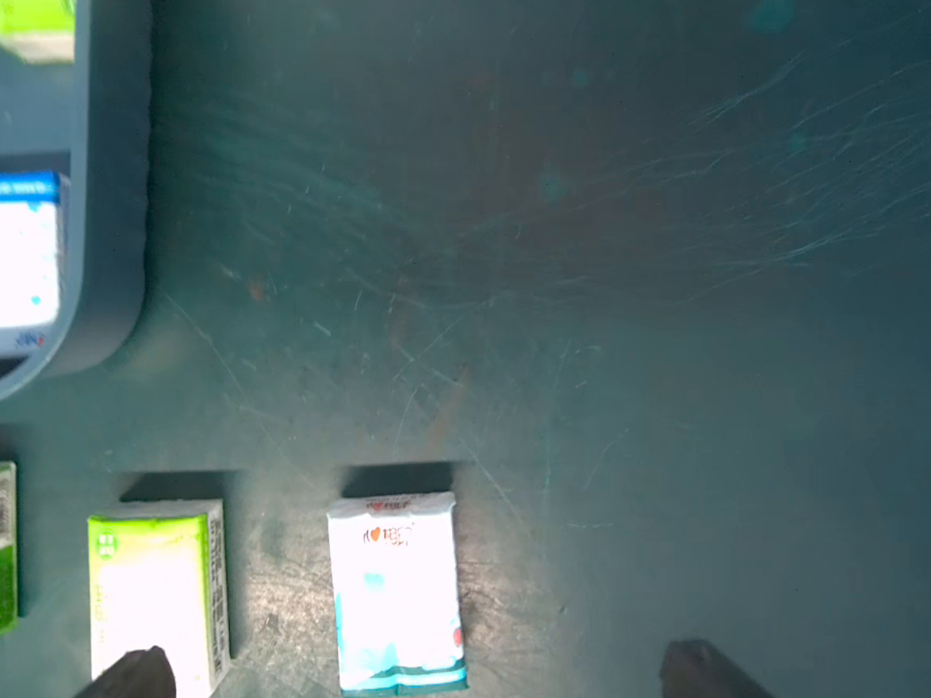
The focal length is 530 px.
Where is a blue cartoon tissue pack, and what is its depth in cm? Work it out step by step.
Pixel: (388, 535)
Opposite edges: (335, 599), (457, 591)
Apparent size = √((457 - 335)² + (599 - 591)²) = 122 px
True size ≈ 5.1 cm
Depth = focal length × true size / apparent size = 530 × 5.1 / 122 = 22.2 cm
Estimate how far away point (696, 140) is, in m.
0.24
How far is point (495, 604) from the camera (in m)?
0.25
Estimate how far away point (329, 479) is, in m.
0.25
